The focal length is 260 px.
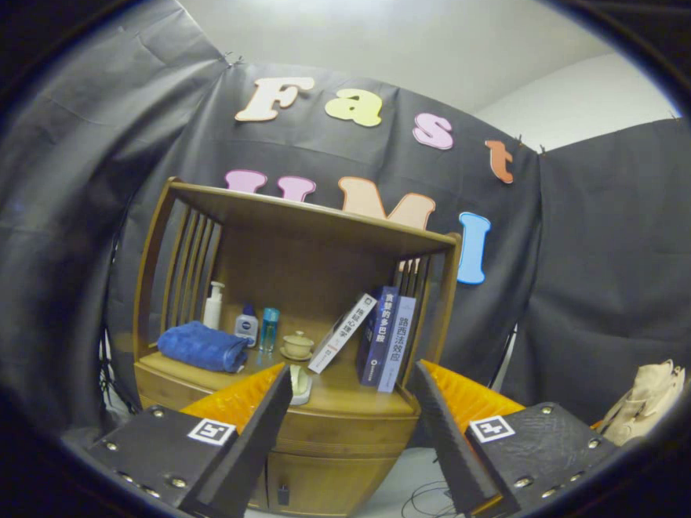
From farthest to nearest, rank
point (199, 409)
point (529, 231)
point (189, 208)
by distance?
point (529, 231) > point (189, 208) > point (199, 409)

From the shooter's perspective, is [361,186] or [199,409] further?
[361,186]

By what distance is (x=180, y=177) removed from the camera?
70.7 centimetres

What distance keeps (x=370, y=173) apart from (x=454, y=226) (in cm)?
38.6

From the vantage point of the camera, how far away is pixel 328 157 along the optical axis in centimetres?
83.4

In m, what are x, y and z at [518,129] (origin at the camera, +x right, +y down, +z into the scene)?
(1.311, -1.175, 1.403)

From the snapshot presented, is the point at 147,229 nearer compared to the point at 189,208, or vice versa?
the point at 189,208

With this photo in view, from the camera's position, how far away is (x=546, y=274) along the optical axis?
88.4cm

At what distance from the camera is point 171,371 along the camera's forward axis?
0.363 meters

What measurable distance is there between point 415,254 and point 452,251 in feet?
0.638

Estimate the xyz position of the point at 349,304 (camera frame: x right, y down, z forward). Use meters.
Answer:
(0.011, 0.155, 0.755)

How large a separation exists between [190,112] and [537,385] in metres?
1.874

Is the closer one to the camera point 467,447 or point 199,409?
point 467,447

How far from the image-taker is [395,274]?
760mm

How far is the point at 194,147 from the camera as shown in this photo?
720 millimetres

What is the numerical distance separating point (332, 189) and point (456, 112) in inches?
34.54

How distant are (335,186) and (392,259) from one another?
0.338 meters

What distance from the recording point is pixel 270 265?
2.423ft

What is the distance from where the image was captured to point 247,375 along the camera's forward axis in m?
0.458

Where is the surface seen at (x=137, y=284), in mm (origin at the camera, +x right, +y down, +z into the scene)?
(-362, 45, 335)

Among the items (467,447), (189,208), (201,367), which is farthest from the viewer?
(189,208)

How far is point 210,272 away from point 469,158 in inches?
44.86

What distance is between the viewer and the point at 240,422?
0.245 feet
